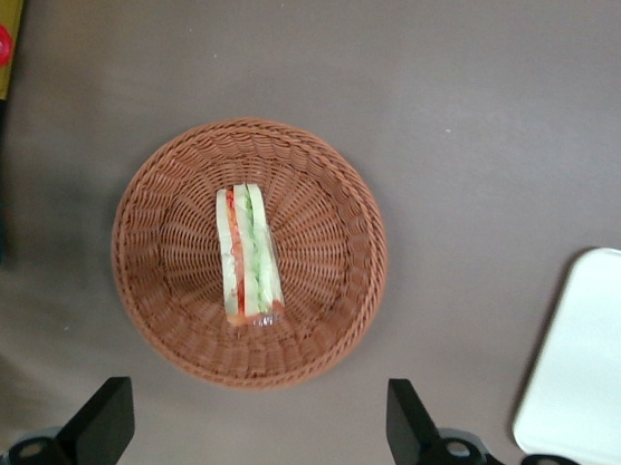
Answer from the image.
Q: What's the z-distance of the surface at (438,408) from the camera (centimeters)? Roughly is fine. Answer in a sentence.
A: Looking through the camera, the surface at (438,408) is about 53 centimeters away.
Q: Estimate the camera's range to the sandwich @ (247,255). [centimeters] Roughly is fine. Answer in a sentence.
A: Relative to the camera, the sandwich @ (247,255) sits at a depth of 42 centimeters.
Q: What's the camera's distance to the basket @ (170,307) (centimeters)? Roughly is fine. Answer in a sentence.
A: In this image, the depth of the basket @ (170,307) is roughly 50 centimeters.
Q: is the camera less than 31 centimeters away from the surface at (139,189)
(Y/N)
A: N.
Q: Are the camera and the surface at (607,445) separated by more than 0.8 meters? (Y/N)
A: N.
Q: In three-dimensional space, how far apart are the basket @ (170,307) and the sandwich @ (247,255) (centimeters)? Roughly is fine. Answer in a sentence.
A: The distance separating the basket @ (170,307) and the sandwich @ (247,255) is roughly 14 centimeters.
